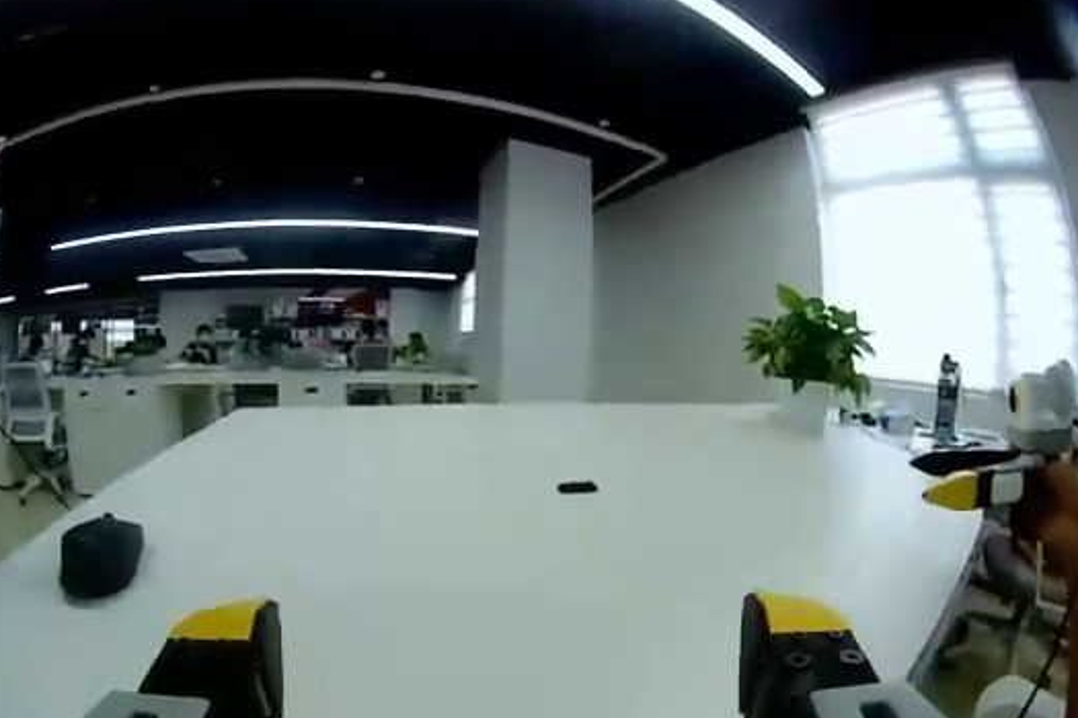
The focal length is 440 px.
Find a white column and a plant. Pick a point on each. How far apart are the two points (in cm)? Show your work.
White column: at (534, 195), depth ≈ 292.4 cm
Plant: at (814, 343), depth ≈ 85.9 cm
Gap in the image plane ≈ 146.7 cm
Depth gap = 292.4 - 85.9 = 206.5 cm
Distance = sqrt(gap in the image plane^2 + depth gap^2) = sqrt(146.7^2 + 206.5^2) = 253.3 cm
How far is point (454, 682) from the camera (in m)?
0.158
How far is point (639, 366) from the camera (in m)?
3.575
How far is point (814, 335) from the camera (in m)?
0.863
